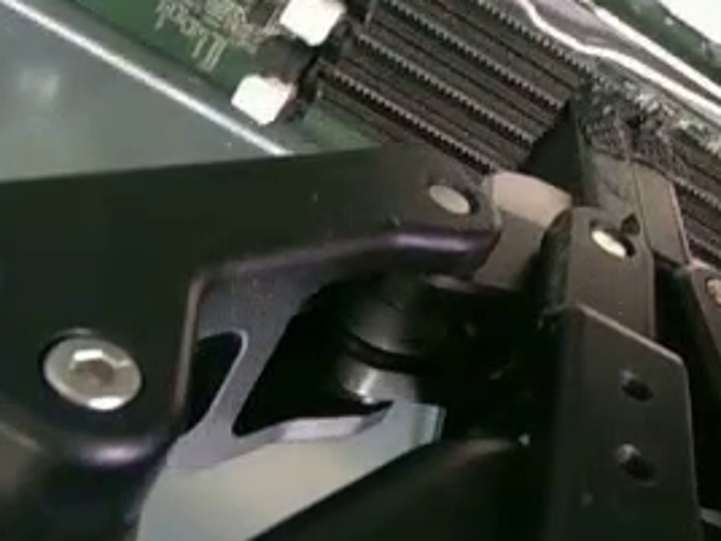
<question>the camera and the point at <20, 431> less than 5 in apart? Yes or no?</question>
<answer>Yes.</answer>
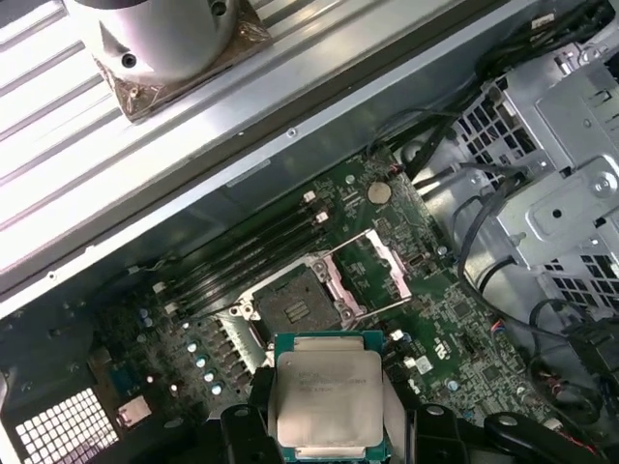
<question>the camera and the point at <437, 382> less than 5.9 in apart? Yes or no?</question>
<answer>No.</answer>
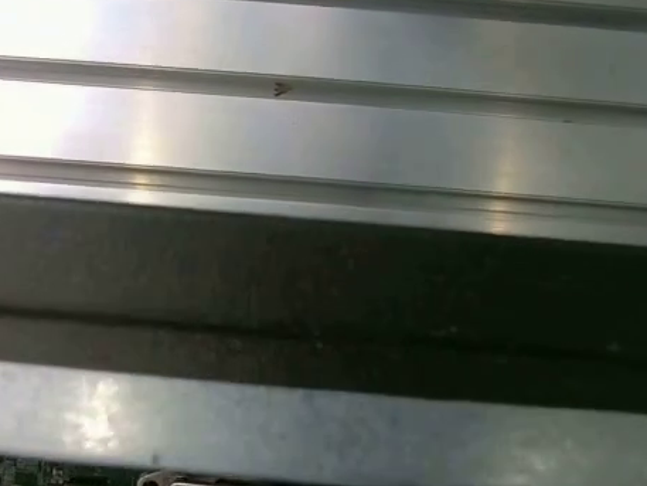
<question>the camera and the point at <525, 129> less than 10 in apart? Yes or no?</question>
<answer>Yes.</answer>
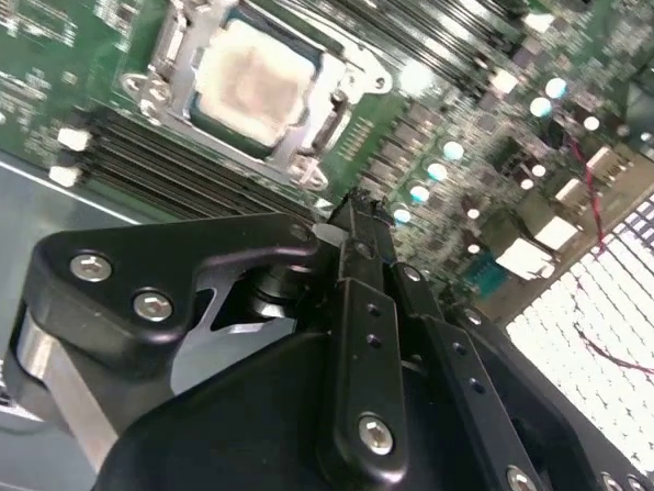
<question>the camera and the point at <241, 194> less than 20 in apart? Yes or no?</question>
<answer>Yes.</answer>
